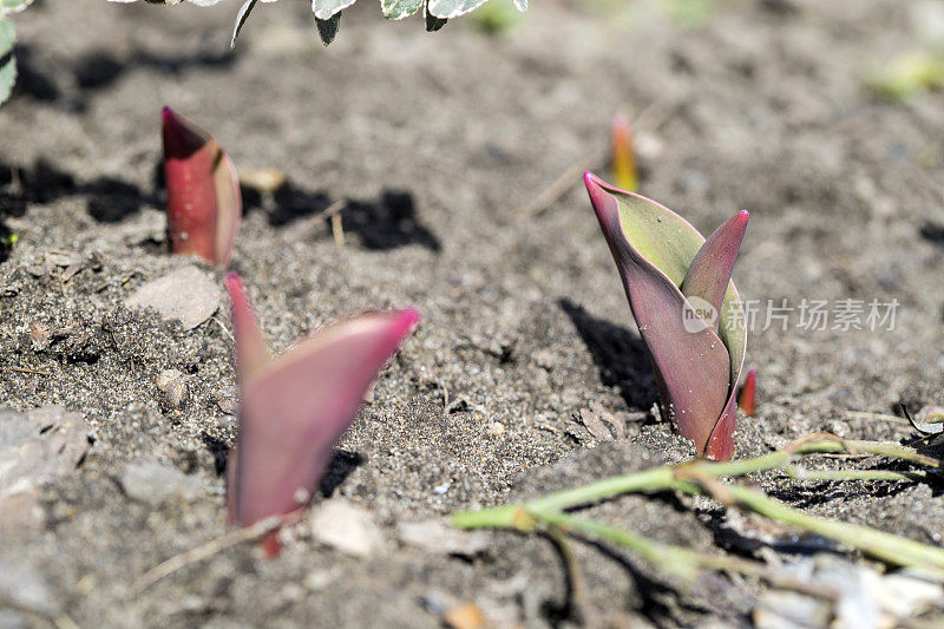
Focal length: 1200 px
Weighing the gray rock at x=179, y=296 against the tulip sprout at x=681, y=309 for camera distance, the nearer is the tulip sprout.
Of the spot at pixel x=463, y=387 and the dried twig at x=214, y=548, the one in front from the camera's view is the dried twig at x=214, y=548.
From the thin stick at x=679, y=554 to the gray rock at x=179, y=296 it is 16 cm.
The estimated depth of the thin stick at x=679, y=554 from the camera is 26 cm.
